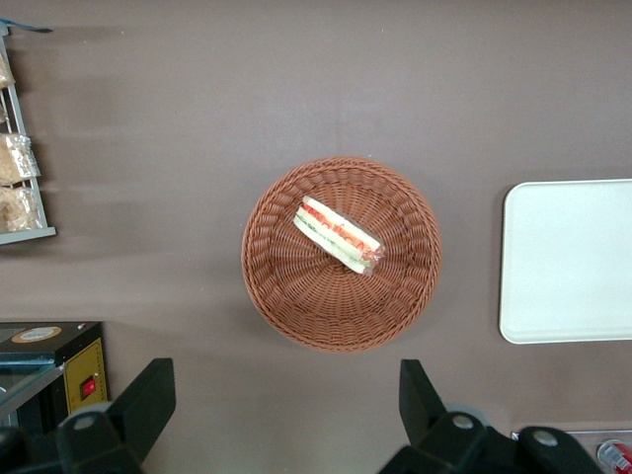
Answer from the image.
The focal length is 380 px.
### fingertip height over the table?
about 17.9 inches

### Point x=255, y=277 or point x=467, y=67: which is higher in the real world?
point x=255, y=277

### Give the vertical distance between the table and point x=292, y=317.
about 1.3 inches

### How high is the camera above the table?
about 23.9 inches

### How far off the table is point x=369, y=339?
about 2.0 inches

